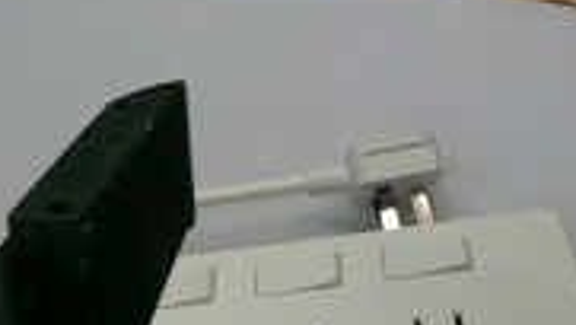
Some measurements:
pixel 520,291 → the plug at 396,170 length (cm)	6.5
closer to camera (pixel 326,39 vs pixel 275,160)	pixel 275,160
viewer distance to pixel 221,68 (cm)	38.9
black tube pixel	Not in this picture.
